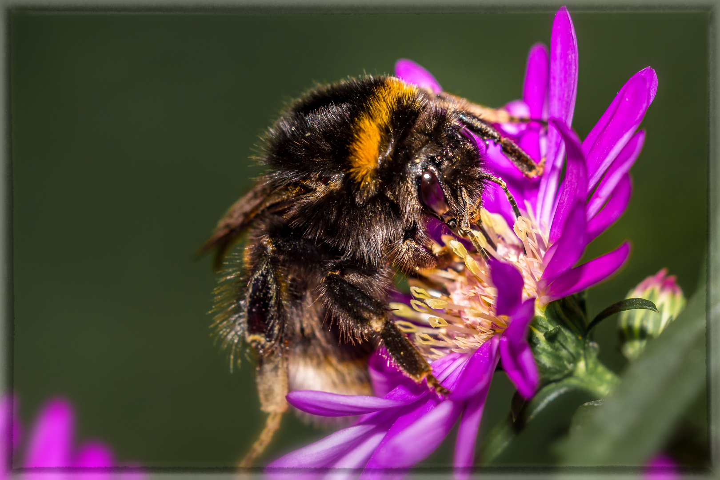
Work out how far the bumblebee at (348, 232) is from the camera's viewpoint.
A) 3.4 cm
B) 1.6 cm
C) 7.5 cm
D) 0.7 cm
A
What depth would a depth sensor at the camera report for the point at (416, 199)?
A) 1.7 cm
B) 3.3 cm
B
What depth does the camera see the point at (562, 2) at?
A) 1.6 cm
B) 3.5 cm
B
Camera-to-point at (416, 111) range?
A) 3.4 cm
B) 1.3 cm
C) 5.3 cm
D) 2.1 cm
A
